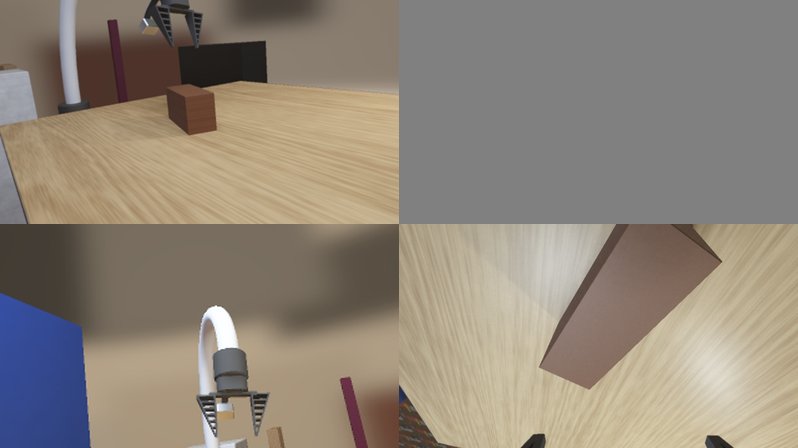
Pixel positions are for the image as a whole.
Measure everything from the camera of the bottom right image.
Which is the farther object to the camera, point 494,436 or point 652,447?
point 494,436

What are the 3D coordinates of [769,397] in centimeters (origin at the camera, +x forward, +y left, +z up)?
(30.0, -24.7, -8.9)

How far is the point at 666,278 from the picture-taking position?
127mm

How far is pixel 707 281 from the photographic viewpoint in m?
0.200

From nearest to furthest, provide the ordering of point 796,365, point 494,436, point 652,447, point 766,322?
1. point 766,322
2. point 796,365
3. point 652,447
4. point 494,436

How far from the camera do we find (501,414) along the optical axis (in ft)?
1.437

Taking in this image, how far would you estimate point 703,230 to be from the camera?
0.173m

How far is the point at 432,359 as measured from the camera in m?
0.338

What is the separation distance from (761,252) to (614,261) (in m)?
0.143

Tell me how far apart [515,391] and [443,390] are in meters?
0.151

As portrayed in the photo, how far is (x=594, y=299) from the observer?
14.3 centimetres

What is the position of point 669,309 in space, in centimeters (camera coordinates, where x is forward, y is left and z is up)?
(14.1, -4.9, 1.8)

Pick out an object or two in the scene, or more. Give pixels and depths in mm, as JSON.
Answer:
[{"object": "block", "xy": [626, 297], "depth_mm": 139}]

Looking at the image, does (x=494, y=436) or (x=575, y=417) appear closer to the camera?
(x=575, y=417)

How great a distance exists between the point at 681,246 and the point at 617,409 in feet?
1.021

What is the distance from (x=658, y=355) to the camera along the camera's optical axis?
27.2 centimetres

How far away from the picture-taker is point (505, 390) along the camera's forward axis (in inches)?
14.64

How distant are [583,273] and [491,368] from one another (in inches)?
9.11
